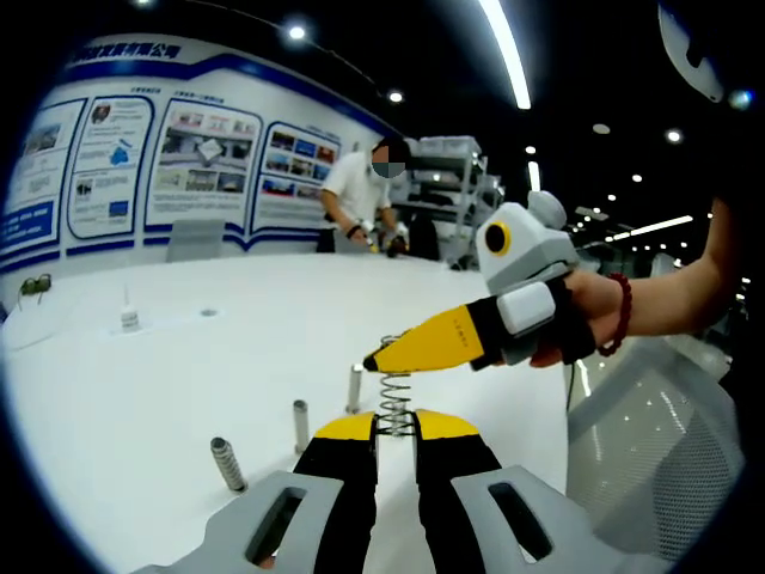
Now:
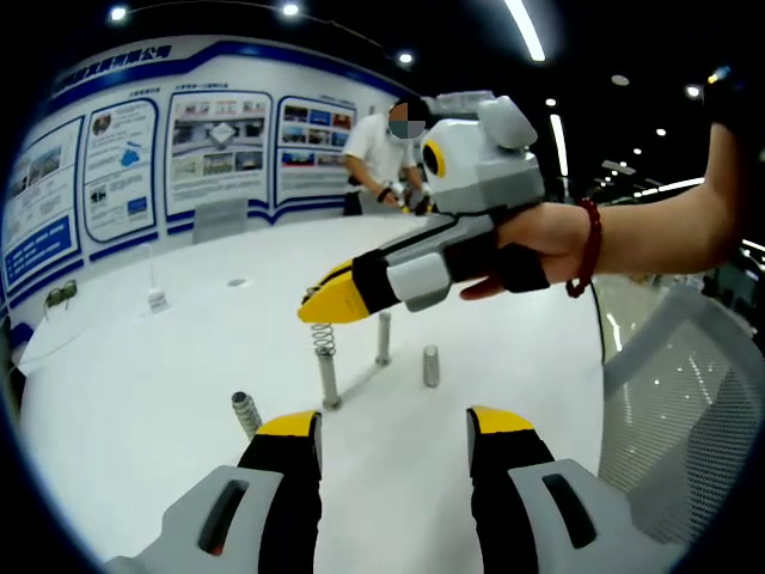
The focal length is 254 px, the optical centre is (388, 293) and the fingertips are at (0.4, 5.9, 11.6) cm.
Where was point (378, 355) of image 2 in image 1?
[348, 405]
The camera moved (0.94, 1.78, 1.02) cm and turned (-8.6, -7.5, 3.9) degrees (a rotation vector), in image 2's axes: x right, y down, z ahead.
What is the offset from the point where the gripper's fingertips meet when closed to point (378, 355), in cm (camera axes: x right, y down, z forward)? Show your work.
Same point in image 1: (348, 405)
Lens distortion: too large to triangulate
Depth: about 26.1 cm
Right of the camera: about -1.1 cm
Down from the camera: about 6.6 cm
From the fingertips = (right, down, depth) - fingertips = (-1.1, 6.6, 26.1) - (0.4, 5.9, 11.6) = (-1.5, 0.7, 14.5) cm
Would closing now pinch that exact spot? no
